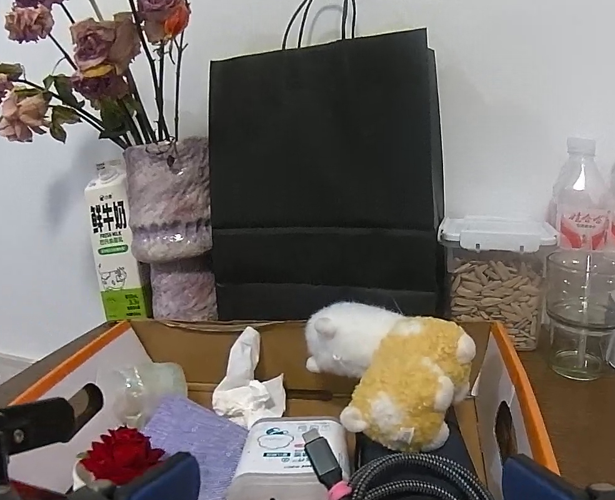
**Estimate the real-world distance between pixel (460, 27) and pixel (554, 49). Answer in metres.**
Somewhere around 0.113 metres.

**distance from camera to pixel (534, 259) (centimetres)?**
It's roughly 41.9 centimetres from the lens.

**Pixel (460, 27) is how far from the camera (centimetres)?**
Estimated at 49.5 centimetres.

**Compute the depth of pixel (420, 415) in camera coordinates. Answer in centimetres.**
The depth is 23.4 centimetres.

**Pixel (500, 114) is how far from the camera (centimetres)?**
Depth: 50.0 centimetres.

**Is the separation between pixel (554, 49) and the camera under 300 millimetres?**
no

